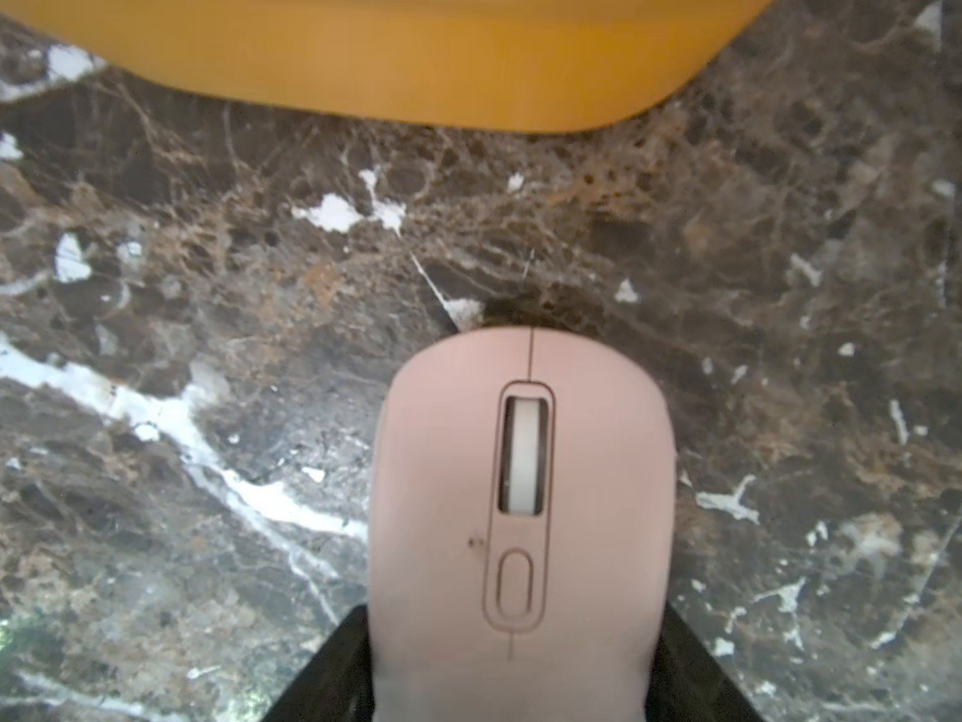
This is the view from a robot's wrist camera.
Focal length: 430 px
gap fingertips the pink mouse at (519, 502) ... 35 millimetres
